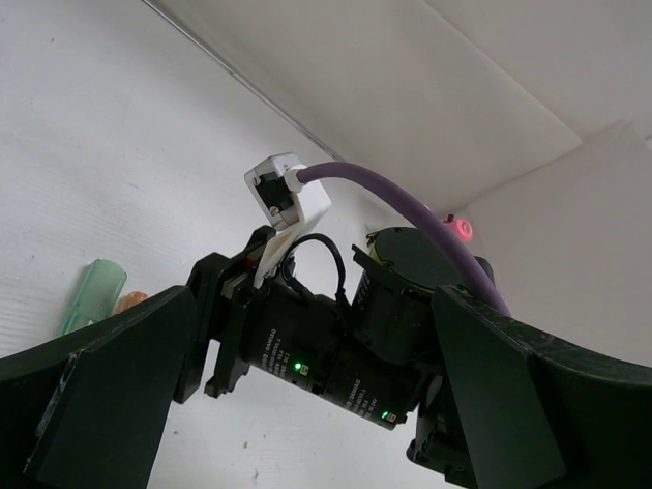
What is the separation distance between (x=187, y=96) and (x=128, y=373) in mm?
445

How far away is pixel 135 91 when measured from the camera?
41.2cm

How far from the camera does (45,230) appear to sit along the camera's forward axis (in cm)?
28.4

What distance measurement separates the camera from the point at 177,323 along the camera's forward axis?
135mm

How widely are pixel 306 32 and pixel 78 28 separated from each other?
0.304 meters

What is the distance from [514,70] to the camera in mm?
676

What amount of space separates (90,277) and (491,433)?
282mm

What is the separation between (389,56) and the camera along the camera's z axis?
629 mm

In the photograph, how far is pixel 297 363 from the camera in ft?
0.758

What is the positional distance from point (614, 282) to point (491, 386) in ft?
2.659

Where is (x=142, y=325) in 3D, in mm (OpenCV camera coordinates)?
(-51, 22, 111)

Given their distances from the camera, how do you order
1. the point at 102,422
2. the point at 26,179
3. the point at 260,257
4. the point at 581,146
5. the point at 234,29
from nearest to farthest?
the point at 102,422 < the point at 260,257 < the point at 26,179 < the point at 234,29 < the point at 581,146

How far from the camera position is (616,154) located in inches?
31.67

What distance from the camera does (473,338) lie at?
112mm

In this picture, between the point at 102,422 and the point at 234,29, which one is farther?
the point at 234,29

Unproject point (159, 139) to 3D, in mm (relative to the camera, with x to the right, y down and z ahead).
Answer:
(-169, -107, 412)

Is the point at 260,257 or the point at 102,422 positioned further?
the point at 260,257
